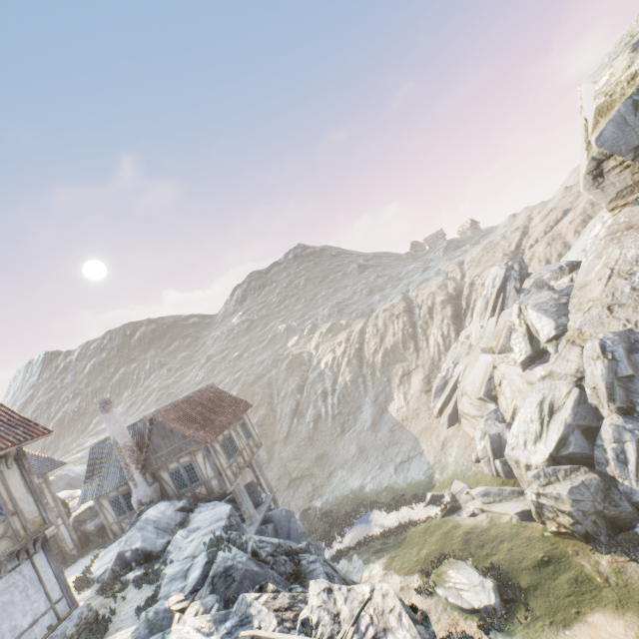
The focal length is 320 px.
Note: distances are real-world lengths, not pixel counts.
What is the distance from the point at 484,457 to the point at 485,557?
9056 mm

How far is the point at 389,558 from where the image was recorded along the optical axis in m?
19.7

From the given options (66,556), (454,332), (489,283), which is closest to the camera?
(66,556)

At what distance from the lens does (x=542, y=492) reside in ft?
53.1

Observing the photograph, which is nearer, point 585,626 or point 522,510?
point 585,626

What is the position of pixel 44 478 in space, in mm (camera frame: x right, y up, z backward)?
(-18241, -10561, -21188)

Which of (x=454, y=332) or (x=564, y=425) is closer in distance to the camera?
(x=564, y=425)

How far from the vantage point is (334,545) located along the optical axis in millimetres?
25406

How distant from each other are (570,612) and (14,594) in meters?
19.2

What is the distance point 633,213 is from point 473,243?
51.7 metres

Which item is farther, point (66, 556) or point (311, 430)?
point (311, 430)

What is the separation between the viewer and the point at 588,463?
1706cm

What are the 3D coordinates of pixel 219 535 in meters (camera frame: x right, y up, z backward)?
(-4.05, -8.72, -12.88)

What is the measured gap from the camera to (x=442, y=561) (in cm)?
1658

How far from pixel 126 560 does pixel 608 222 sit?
33.9 m

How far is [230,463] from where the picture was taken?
64.7 feet

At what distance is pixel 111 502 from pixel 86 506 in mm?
5808

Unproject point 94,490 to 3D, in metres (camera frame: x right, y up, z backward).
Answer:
(-14.29, -10.87, -20.28)

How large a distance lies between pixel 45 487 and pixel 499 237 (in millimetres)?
65485

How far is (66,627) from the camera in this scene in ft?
34.9

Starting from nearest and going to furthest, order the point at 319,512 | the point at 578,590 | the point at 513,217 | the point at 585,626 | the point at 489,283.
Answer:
the point at 585,626 < the point at 578,590 < the point at 319,512 < the point at 489,283 < the point at 513,217

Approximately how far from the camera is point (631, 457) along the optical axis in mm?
14867

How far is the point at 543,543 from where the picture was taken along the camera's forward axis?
15.6 meters
